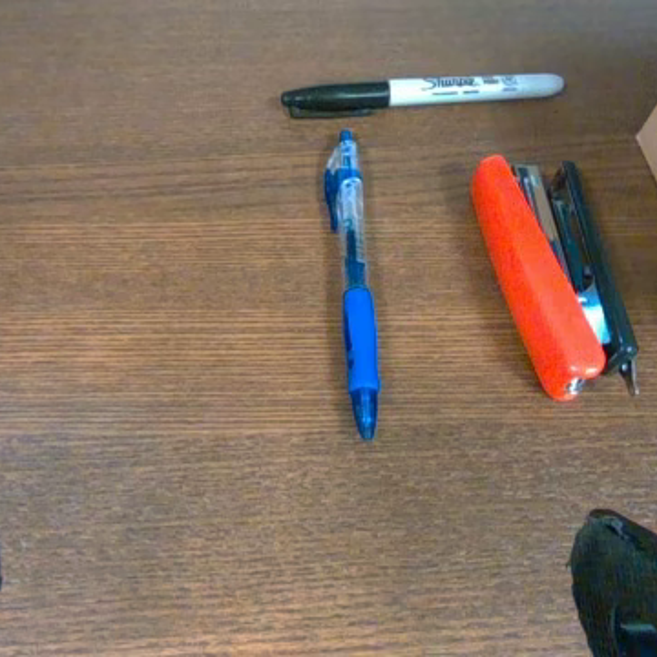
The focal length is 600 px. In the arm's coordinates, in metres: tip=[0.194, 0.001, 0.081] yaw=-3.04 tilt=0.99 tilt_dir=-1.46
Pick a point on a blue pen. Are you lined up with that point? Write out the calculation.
Blue pen: at (340, 181)
Where the gripper would land, going straight down: (289, 604)
Error right in the image ≈ 0.019 m
Error up in the image ≈ 0.164 m
Image right, in the arm's axes = (cos(yaw), sin(yaw)) = (cos(-3.04), sin(-3.04)) = (-0.995, -0.101)
Image up, in the arm's axes = (-sin(yaw), cos(yaw)) = (0.101, -0.995)
Move = error right · image right + error up · image up = 0.019 · (-0.995, -0.101) + 0.164 · (0.101, -0.995) = (-0.002, -0.165) m
Goal = tip + move = (0.194, 0.001) + (-0.002, -0.165) = (0.192, -0.164) m
Length of the move = √((-0.002)² + (-0.165)²) = 0.165 m
Lined up (within 0.02 m)? 0.165 ≥ 0.02, so no
